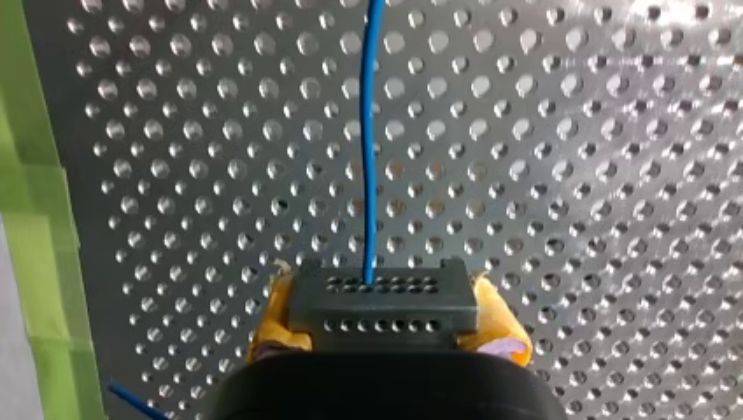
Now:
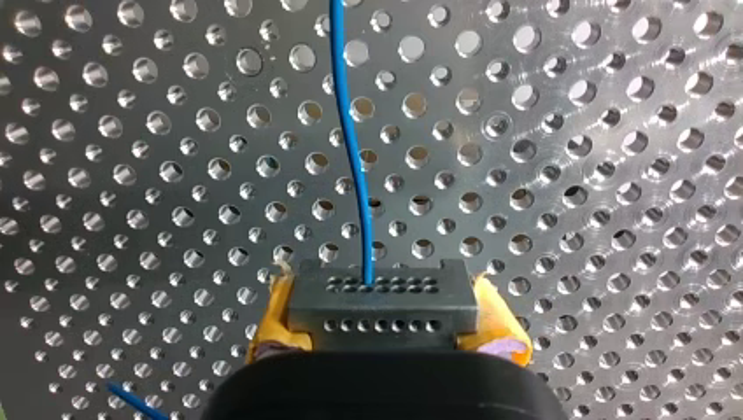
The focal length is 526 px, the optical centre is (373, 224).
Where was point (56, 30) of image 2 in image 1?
[219, 175]
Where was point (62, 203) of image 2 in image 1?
[196, 292]
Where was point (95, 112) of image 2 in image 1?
[236, 231]
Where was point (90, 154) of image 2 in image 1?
[225, 259]
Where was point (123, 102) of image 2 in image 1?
[258, 225]
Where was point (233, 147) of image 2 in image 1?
[335, 262]
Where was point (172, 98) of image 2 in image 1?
[296, 226]
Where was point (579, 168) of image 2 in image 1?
[590, 297]
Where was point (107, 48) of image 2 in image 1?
[254, 189]
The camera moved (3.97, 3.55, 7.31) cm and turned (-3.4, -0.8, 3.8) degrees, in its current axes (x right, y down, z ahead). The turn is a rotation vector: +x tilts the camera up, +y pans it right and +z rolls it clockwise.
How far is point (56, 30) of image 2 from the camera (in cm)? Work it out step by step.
In image 1: (219, 175)
Lens distortion: small
Corrected for the turn = (219, 175) rotated by (3.4, 0.8, -3.8) degrees = (222, 154)
Disparity in x = 222 - 56 = 166 px
Pixels from centre = 222 - 373 = -151 px
Depth = (focal length * move right - pixels from centre * move ahead) / disparity = (526 * 3.97 - (-151) * 7.31) / 166 = (2088.22 - (-1103.81)) / 166 = 3192.03 / 166 = 19.2 cm
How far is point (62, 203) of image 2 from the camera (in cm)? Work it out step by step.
In image 1: (196, 292)
Lens distortion: small
Corrected for the turn = (196, 292) rotated by (3.4, 0.8, -3.8) degrees = (209, 271)
Disparity in x = 209 - 62 = 147 px
Pixels from centre = 209 - 373 = -164 px
Depth = (focal length * move right - pixels from centre * move ahead) / disparity = (526 * 3.97 - (-164) * 7.31) / 147 = (2088.22 - (-1198.84)) / 147 = 3287.06 / 147 = 22.4 cm
